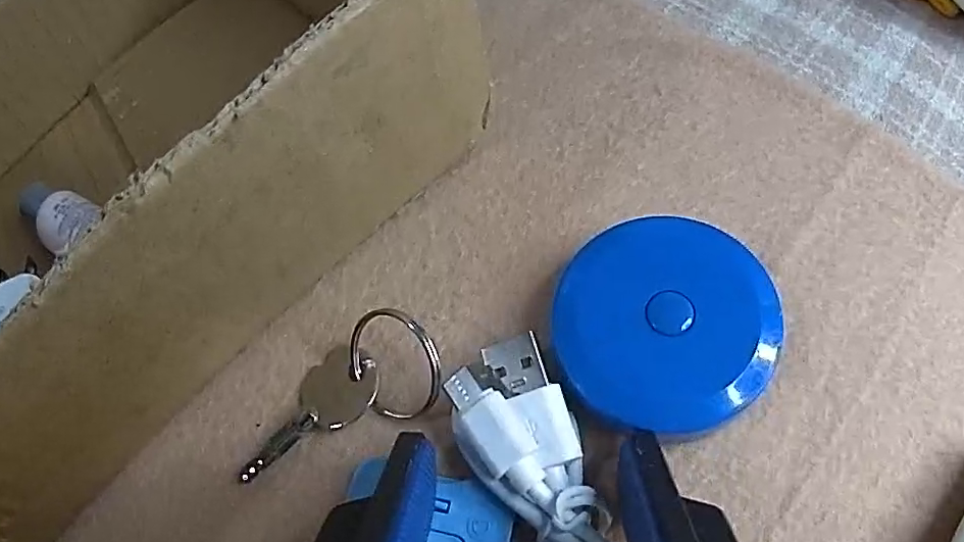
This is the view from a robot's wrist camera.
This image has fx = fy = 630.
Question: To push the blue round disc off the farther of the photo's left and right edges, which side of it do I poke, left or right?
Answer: Right.

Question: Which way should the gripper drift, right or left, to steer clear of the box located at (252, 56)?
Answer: Right.

